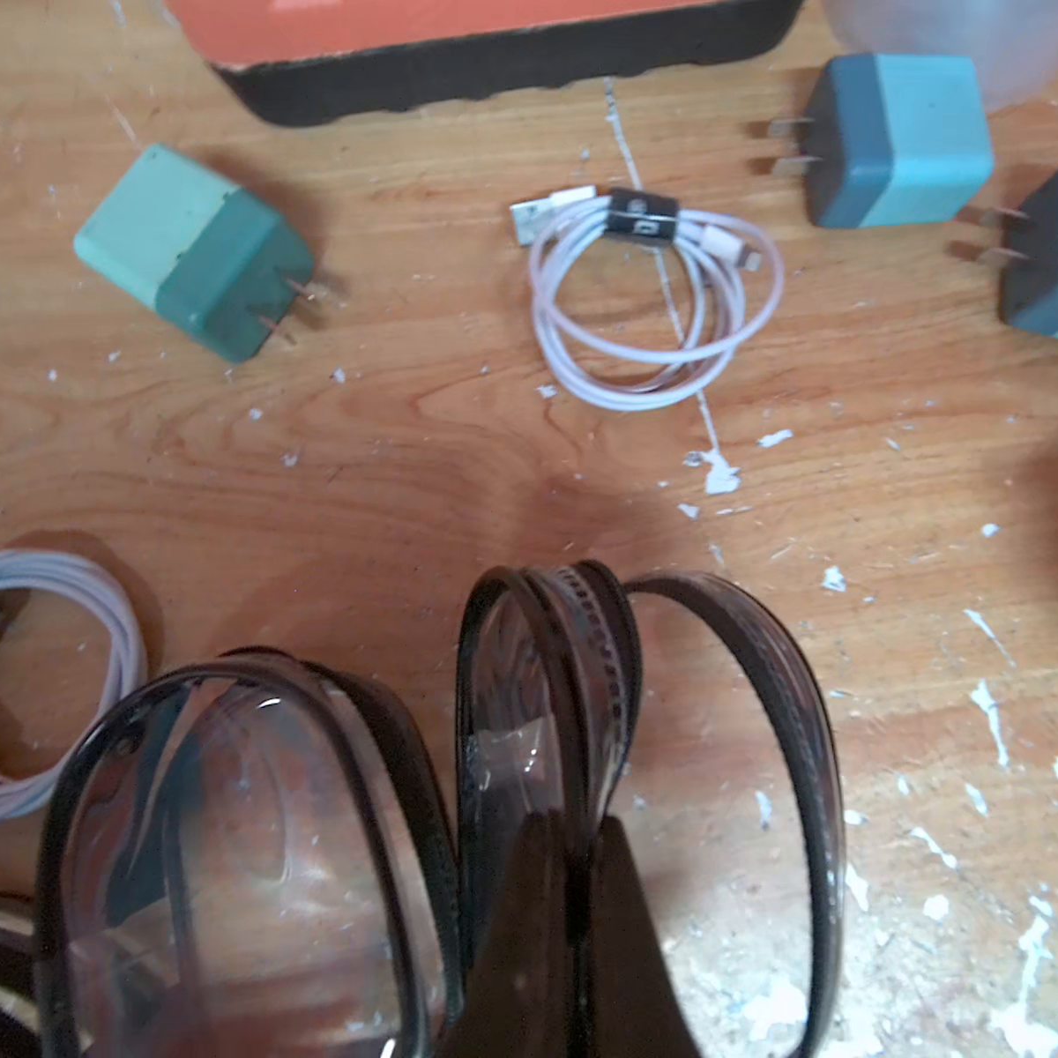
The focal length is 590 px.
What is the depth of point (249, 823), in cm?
15.3
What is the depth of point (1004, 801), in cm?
16.0
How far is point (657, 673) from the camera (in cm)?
16.3
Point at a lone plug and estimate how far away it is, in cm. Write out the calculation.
Location: (197, 251)
Edge pixels: (155, 312), (243, 187)
Span in the image = √((243 − 155)² + (312 − 187)²) = 153 px
True span ≈ 4.0 cm
Distance from the camera = focal length × true span / span in the image = 590 × 4.0 / 153 = 15.4 cm
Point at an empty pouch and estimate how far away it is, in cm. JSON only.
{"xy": [241, 824], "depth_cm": 15.3}
